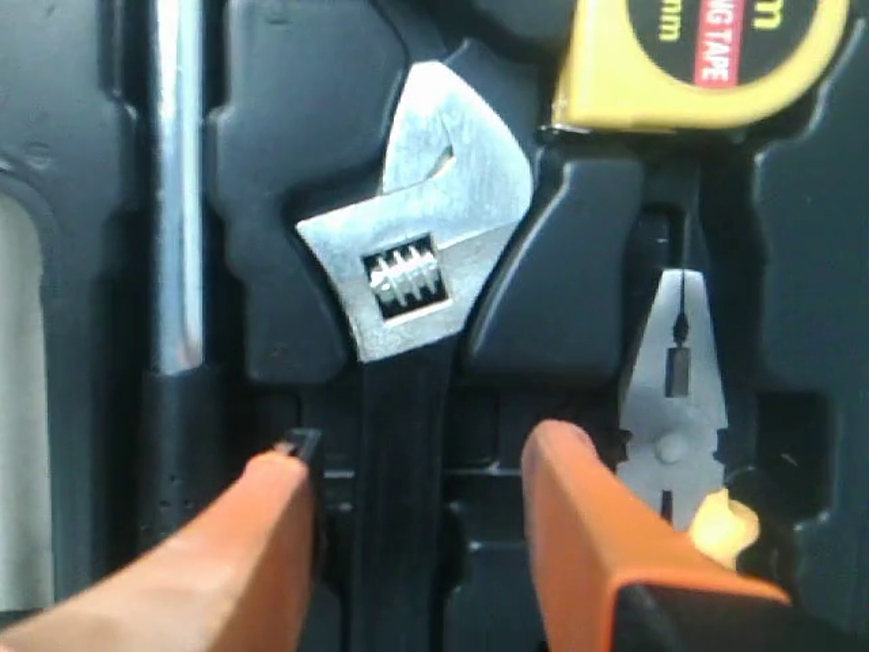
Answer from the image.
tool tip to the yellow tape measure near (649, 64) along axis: 39 millimeters
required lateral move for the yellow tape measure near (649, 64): right
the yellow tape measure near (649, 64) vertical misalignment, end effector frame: up 69 millimeters
